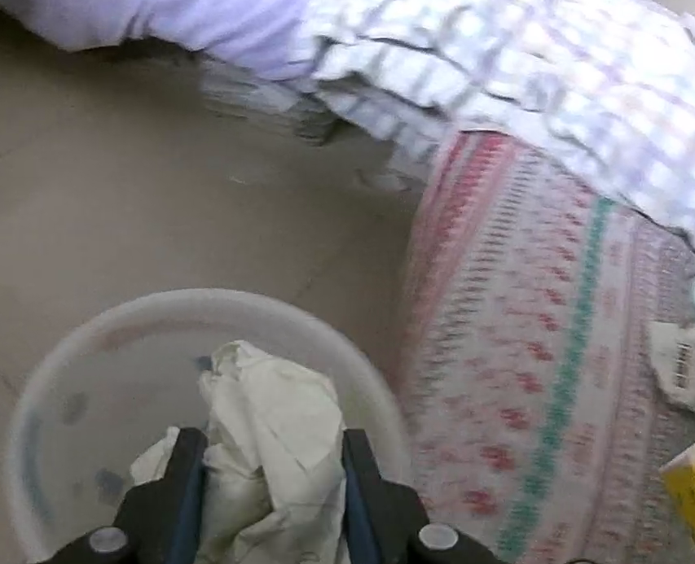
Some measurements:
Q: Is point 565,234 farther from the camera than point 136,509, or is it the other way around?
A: point 565,234
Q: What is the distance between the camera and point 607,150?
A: 39.2 cm
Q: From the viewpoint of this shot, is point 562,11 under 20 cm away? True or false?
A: false
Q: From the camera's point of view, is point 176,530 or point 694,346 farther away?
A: point 694,346
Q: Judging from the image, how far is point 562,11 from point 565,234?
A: 25.7 cm
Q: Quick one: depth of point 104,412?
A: 26.3 cm
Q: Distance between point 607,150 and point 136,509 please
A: 44.4 cm
